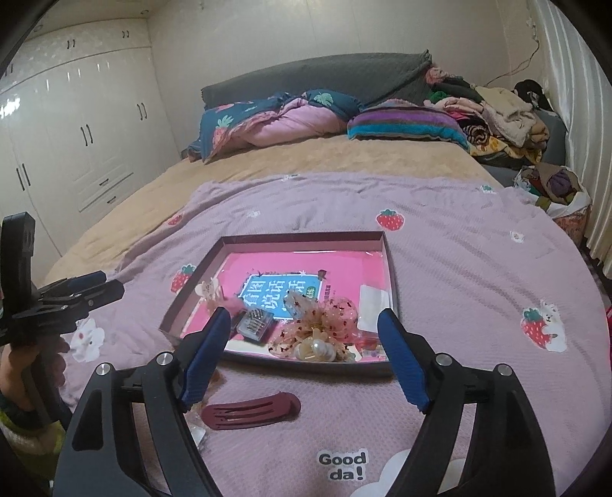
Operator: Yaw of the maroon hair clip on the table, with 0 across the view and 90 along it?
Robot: ~13°
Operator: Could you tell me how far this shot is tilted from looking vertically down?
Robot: ~54°
